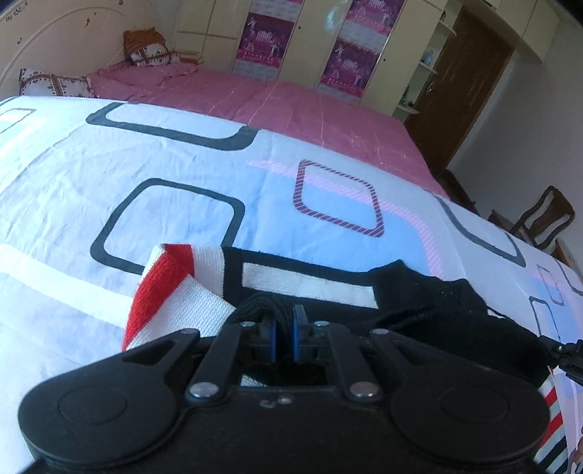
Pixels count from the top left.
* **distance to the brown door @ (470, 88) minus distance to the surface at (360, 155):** 108.0 centimetres.
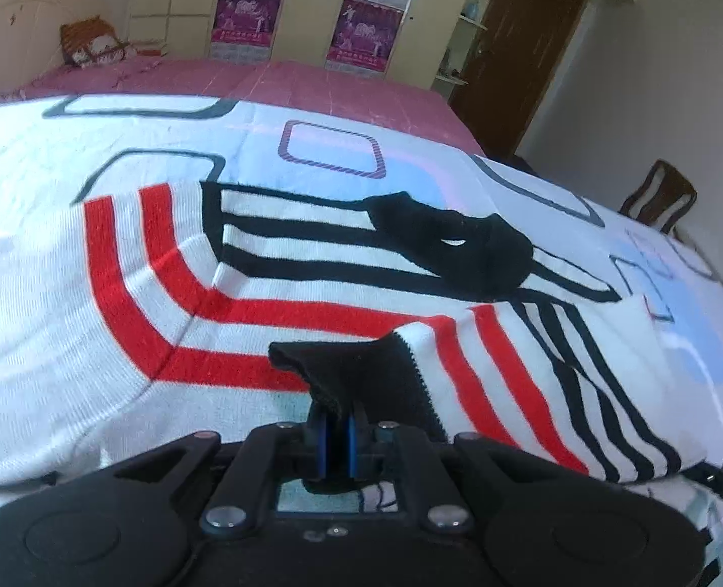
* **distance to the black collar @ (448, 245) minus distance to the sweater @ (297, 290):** 7.4 centimetres.
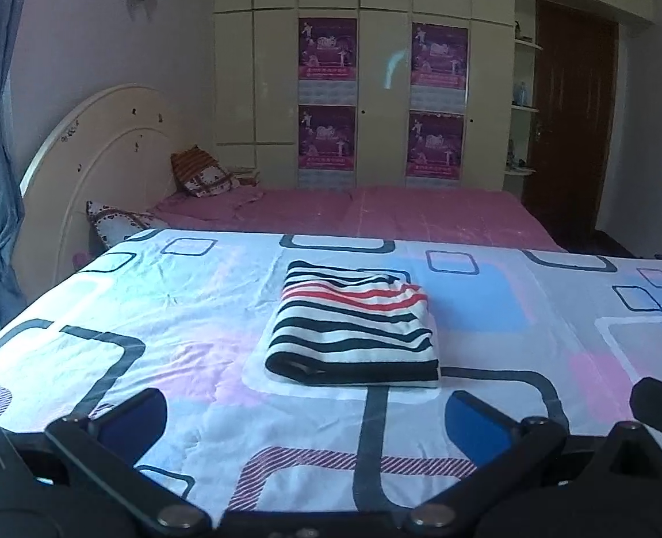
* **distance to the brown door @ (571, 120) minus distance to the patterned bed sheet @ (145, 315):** 238.5 centimetres.
